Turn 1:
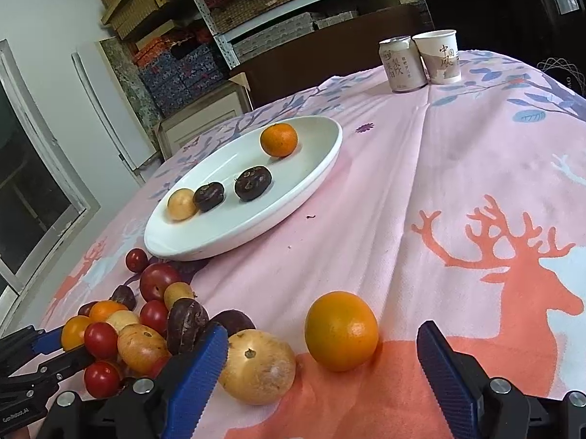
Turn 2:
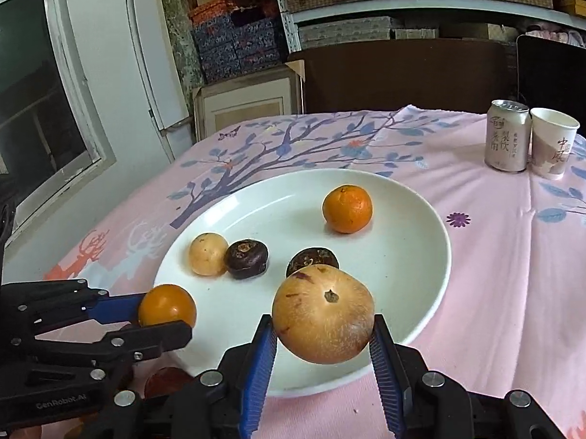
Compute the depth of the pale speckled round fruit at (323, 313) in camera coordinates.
106 millimeters

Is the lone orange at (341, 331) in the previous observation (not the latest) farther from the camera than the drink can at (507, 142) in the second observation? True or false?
false

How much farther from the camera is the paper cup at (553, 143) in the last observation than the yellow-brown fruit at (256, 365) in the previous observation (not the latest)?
145 millimeters

